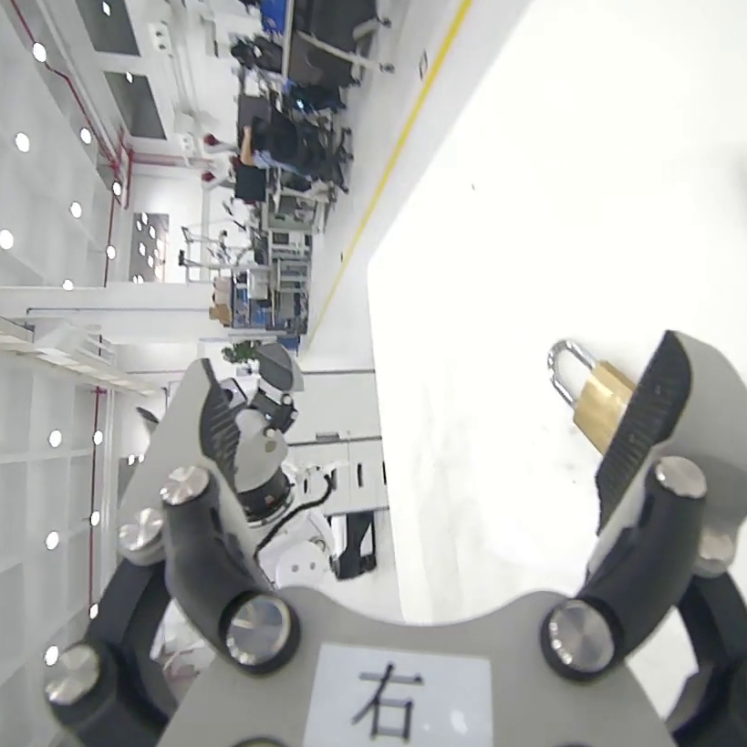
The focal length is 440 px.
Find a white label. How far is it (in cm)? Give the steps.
Position in the image: (376, 703)
Edges: (311, 697), (492, 715)
Apparent size = √((492 − 311)² + (715 − 697)²) = 182 px
Actual size ≈ 2.2 cm
Depth = focal length × actual size / apparent size = 440 × 2.2 / 182 = 5.3 cm
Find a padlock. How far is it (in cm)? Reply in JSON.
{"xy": [606, 392], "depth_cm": 23.7}
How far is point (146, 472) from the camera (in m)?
0.09
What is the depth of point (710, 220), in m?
0.18
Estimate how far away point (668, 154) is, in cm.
20.4
